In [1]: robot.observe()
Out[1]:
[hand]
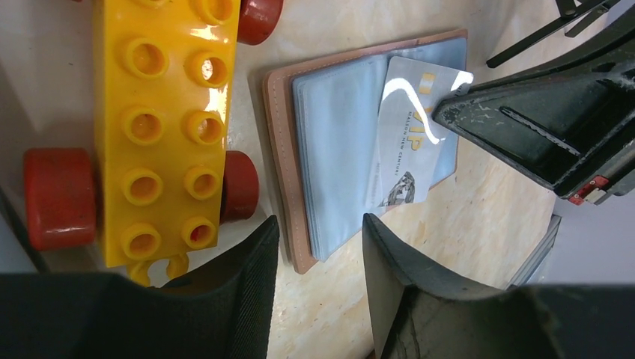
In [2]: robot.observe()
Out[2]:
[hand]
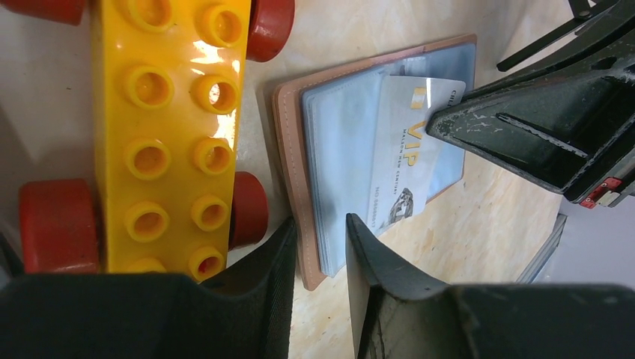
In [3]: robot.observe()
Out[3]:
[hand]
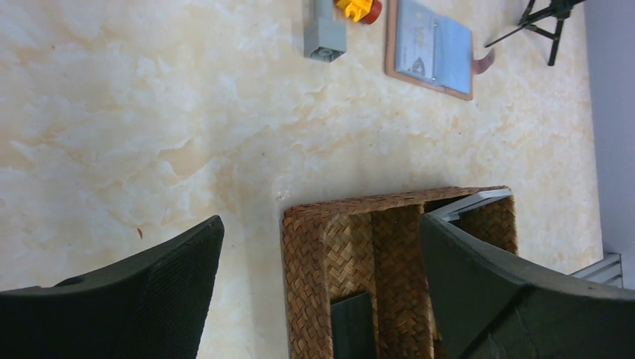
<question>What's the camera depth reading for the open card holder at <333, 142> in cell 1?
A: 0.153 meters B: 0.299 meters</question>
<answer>A</answer>
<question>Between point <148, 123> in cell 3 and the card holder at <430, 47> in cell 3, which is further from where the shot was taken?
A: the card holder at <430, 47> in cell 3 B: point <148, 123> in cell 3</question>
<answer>A</answer>
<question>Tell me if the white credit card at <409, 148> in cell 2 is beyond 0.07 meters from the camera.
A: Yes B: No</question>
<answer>A</answer>
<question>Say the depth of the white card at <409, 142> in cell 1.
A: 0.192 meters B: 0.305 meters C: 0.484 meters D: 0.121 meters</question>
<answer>A</answer>
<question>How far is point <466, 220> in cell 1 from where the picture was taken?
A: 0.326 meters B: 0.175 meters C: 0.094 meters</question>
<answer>A</answer>
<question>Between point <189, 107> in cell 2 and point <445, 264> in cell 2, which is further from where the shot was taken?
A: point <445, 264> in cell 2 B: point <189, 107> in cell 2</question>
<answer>A</answer>
